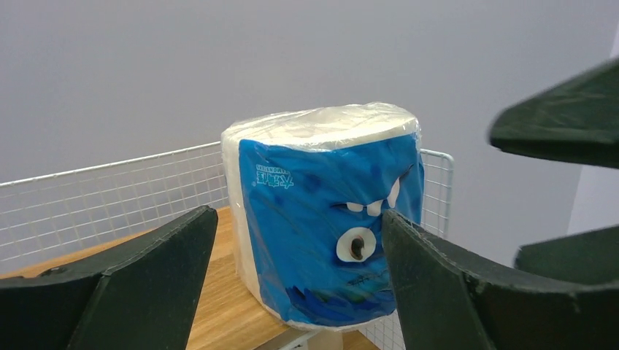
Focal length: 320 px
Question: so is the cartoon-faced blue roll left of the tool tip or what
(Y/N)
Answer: N

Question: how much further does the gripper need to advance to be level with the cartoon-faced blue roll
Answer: 0.4 in

